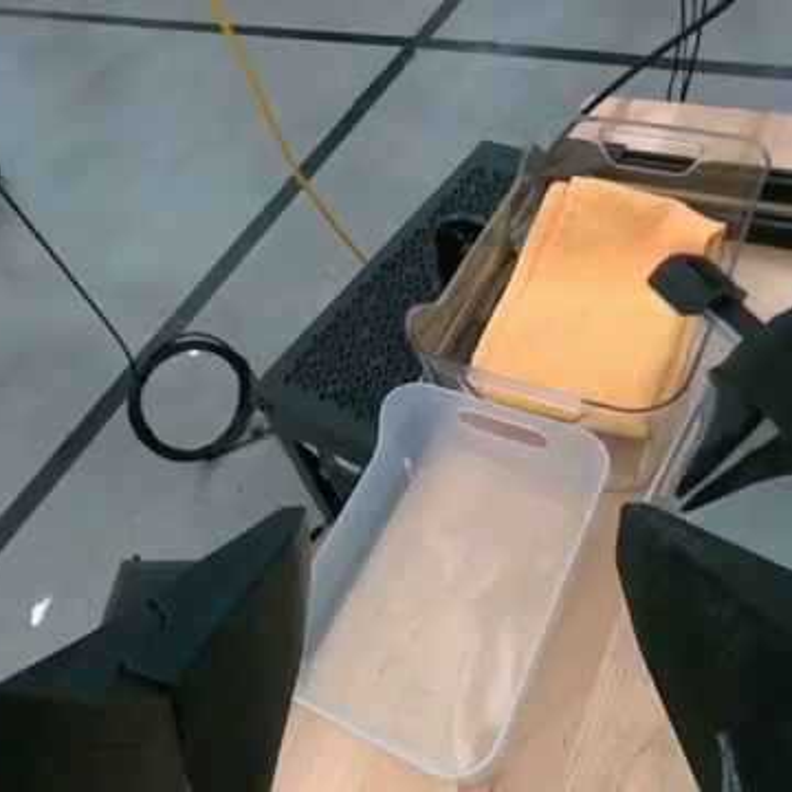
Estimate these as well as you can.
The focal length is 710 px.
> To get my fingers lined up with the orange cloth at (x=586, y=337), which way and how far do I move sideways? Roughly is fine. Don't use digits.
Right one hundred twenty millimetres
> how far in front of the tool tip is the orange cloth, along the approach
Roughly is fine. Don't use digits.
Three hundred seventy-seven millimetres
